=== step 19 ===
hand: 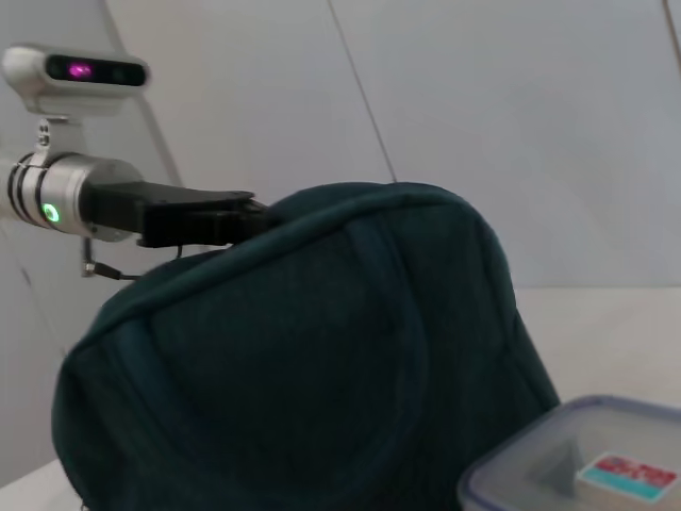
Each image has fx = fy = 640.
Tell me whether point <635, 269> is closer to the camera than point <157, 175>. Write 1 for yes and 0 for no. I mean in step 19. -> 1
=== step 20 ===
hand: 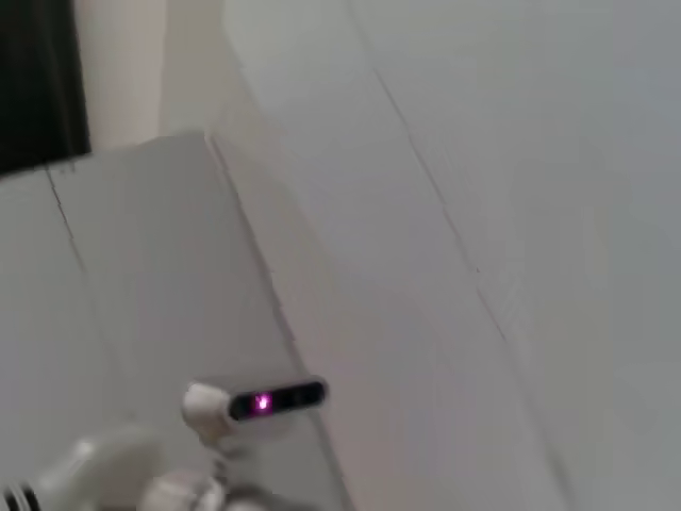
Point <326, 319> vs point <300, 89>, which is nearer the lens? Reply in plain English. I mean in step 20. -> point <300, 89>
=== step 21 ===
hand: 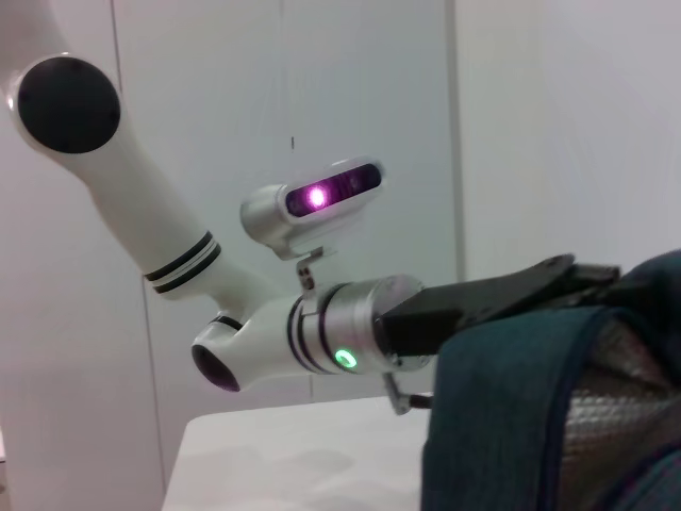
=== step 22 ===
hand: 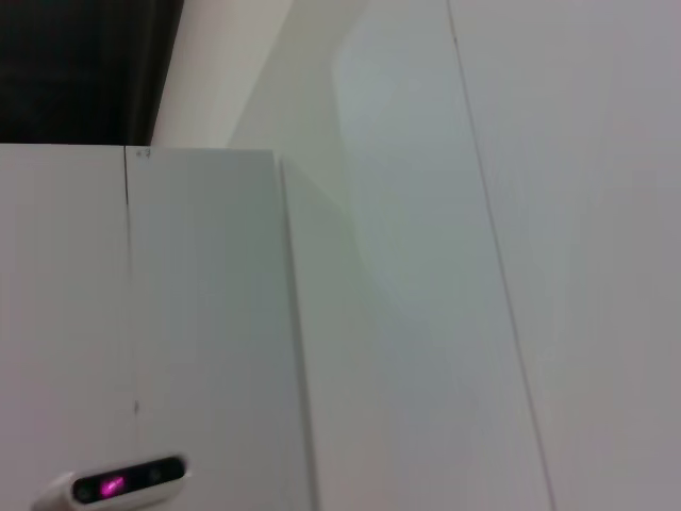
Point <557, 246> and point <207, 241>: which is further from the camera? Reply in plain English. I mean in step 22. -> Looks like point <207, 241>.
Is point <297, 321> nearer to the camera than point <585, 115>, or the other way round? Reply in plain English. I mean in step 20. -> Point <585, 115>, it seems.
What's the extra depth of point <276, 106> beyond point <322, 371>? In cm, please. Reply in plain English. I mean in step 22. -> It's 20.5 centimetres farther away.
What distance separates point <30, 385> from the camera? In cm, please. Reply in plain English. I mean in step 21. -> Estimated at 122.2 centimetres.
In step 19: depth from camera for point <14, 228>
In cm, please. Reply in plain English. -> Somewhere near 114.2 centimetres.
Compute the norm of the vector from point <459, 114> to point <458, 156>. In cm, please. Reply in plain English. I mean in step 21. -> My estimate is 8.0 centimetres.
